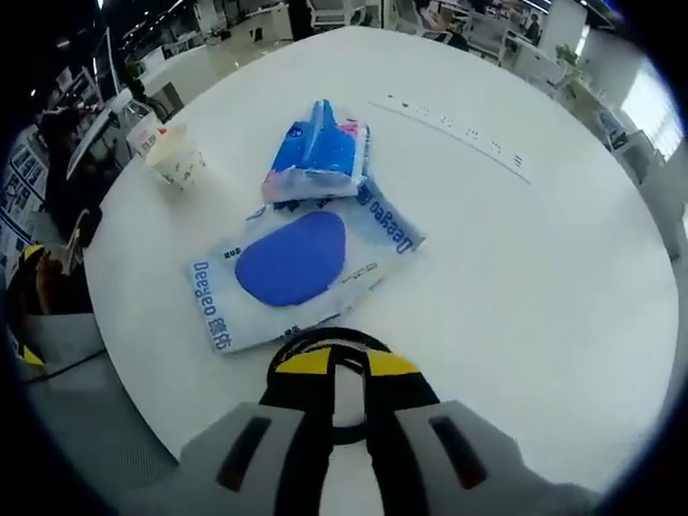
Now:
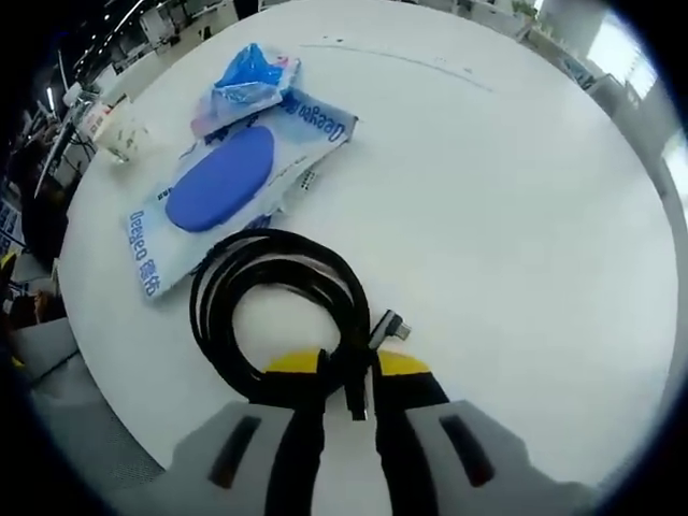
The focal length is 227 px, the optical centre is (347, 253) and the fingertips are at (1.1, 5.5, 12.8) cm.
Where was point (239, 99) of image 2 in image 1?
[316, 181]
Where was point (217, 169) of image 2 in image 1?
[290, 250]
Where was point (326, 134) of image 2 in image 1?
[394, 243]
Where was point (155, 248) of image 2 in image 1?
[224, 308]
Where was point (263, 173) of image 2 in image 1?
[336, 269]
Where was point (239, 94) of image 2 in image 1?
[316, 176]
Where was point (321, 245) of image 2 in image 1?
[379, 341]
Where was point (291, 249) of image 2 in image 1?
[357, 342]
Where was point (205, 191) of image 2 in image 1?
[280, 271]
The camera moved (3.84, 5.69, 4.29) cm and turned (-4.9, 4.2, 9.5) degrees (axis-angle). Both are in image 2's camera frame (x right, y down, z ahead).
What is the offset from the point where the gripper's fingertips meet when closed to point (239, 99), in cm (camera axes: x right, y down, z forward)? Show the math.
Same point in image 1: (316, 181)
Lens distortion: too large to triangulate
Estimated depth ≈ 14.5 cm
Right of the camera ≈ -9.2 cm
Down from the camera ≈ -13.2 cm
Offset = (right, down, depth) - fingertips = (-9.2, -13.2, 14.5) - (1.1, 5.5, 12.8) = (-10.3, -18.7, 1.7) cm
Between the fingers? no
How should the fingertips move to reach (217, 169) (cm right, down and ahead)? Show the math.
Same point in image 1: (290, 250)
Lens distortion: too large to triangulate
Estimated depth ≈ 14.9 cm
Right of the camera ≈ -10.3 cm
Down from the camera ≈ -6.6 cm
Offset = (right, down, depth) - fingertips = (-10.3, -6.6, 14.9) - (1.1, 5.5, 12.8) = (-11.4, -12.1, 2.1) cm
Between the fingers? no
